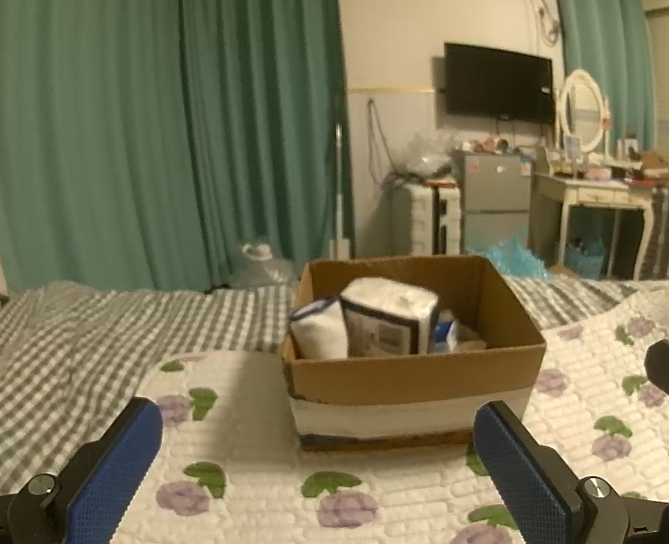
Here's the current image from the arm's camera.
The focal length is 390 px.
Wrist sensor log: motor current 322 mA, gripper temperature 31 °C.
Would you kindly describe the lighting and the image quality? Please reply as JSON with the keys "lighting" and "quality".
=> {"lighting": "dim indoor light", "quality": "slightly soft and grainy"}
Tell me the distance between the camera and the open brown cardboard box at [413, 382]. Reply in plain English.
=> Maybe 0.28 m.
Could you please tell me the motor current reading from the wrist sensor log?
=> The motor current reading is 322 mA.
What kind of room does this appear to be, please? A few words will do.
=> A bedroom, with a bed in front.
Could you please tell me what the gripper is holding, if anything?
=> Nothing; the gripper is empty.
